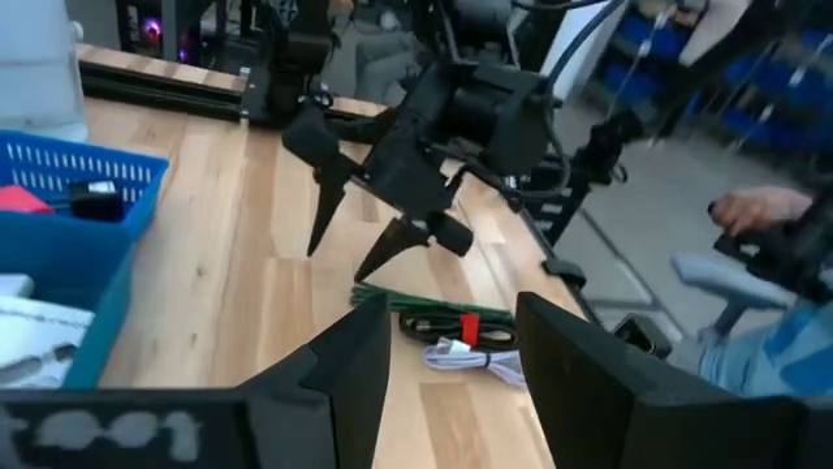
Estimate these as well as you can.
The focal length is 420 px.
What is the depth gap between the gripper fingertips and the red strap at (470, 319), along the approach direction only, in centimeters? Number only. 25.8
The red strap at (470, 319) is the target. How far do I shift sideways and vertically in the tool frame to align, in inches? right by 1.5; down by 6.1
